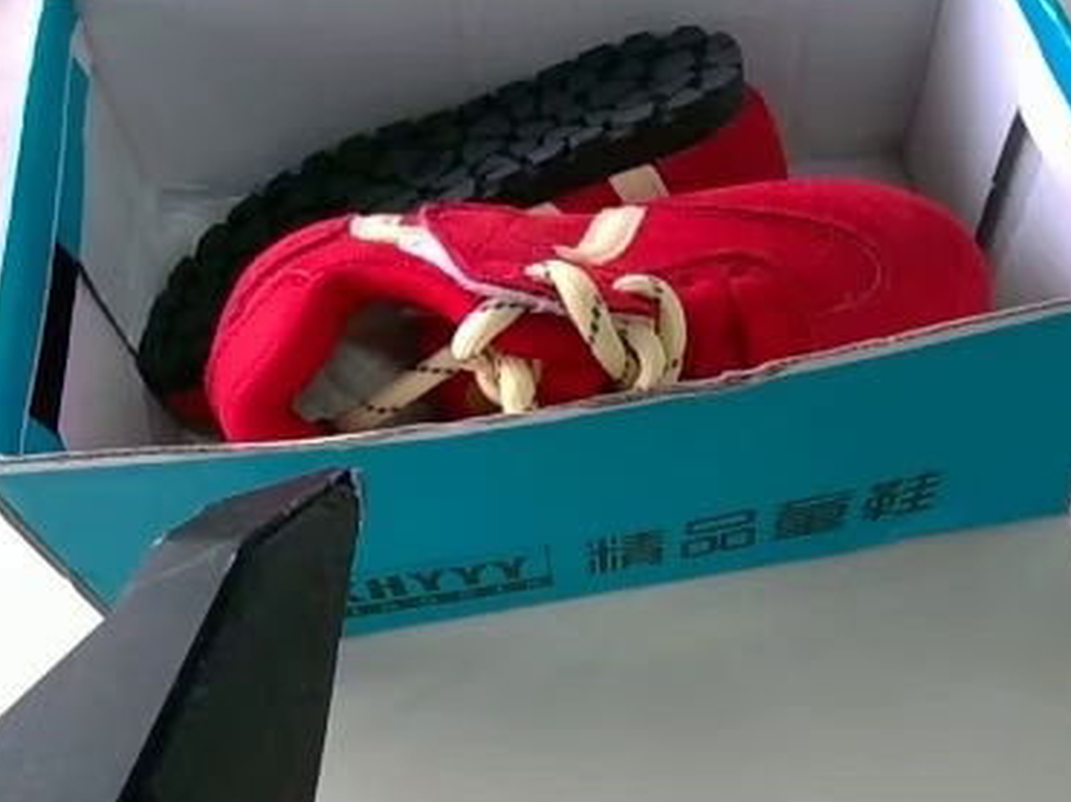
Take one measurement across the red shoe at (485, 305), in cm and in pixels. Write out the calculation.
Physical size ≈ 15.4 cm
Edges: (214, 340), (972, 244)
Size in the image = √((972 − 214)² + (340 − 244)²) = 764 px
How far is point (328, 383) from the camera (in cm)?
22.2
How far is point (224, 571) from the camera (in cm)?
7.5
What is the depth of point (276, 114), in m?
0.272
